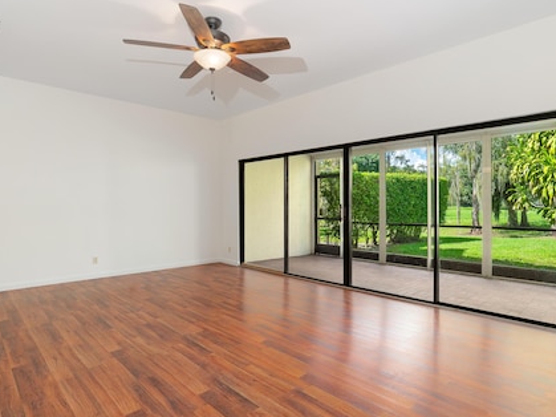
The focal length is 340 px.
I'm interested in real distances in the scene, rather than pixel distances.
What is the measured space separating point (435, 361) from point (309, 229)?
17.9 ft

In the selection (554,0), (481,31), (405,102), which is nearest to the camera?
(554,0)

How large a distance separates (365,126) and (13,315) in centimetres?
479

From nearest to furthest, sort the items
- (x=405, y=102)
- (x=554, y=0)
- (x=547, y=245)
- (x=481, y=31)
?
(x=554, y=0) < (x=481, y=31) < (x=405, y=102) < (x=547, y=245)

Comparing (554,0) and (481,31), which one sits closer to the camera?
(554,0)

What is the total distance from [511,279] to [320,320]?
385cm

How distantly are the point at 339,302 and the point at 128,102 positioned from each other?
4888mm

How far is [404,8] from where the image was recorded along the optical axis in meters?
3.07

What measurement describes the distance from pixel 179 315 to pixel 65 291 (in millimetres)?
2167

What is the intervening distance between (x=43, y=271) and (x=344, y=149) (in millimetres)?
4856

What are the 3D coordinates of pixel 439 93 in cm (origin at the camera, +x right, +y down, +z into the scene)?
(189, -133, 391)

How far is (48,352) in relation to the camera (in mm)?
2845

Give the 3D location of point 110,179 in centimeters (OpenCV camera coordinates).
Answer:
(-282, -48, 589)

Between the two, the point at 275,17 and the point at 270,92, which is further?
the point at 270,92

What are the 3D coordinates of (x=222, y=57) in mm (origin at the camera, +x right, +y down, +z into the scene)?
(-505, -1382, 3165)

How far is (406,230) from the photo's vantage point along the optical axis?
6.73 m

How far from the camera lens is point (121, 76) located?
4821 millimetres

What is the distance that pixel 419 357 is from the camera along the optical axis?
262 cm

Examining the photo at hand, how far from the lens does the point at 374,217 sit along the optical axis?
7095 millimetres

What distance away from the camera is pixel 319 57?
4.14 metres

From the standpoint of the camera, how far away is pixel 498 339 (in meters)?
2.96

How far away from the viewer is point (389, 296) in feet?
14.5

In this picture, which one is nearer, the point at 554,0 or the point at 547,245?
the point at 554,0
